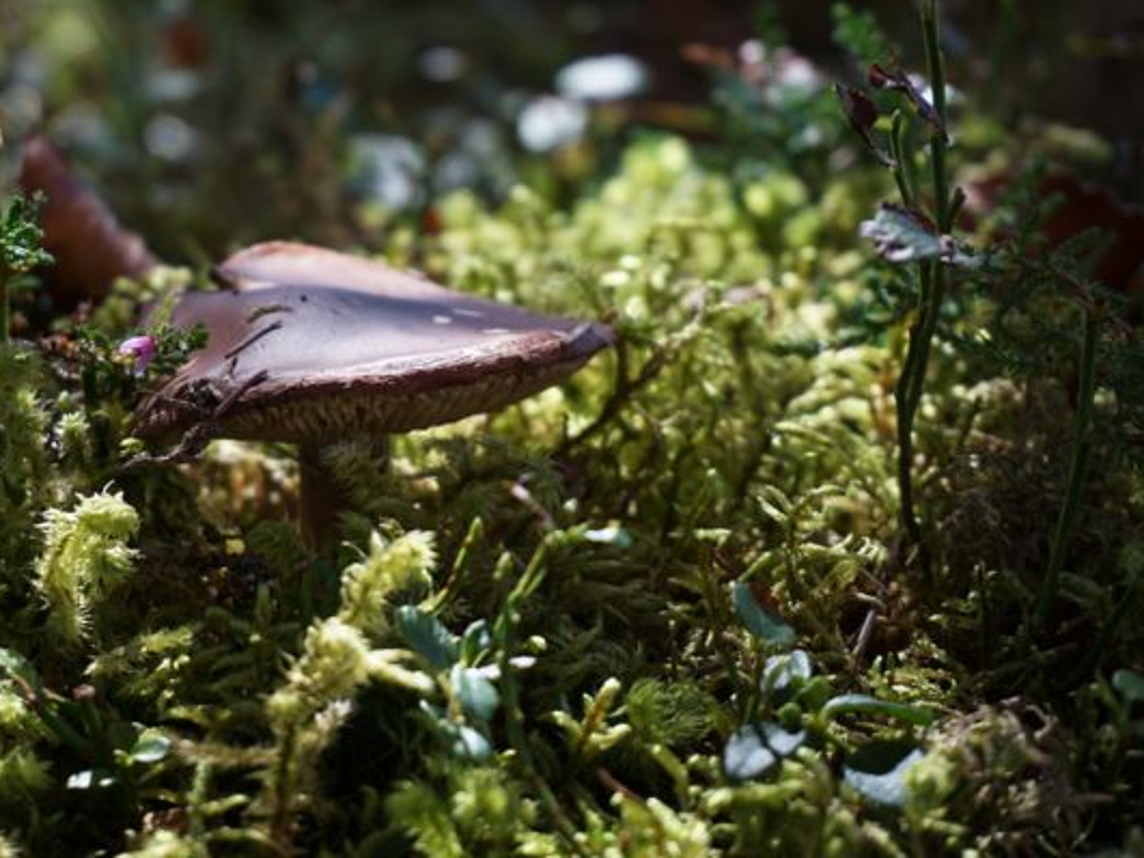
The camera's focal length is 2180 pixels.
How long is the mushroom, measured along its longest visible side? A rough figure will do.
6 cm

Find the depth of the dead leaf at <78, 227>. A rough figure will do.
36 cm

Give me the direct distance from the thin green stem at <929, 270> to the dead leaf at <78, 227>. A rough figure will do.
15 cm

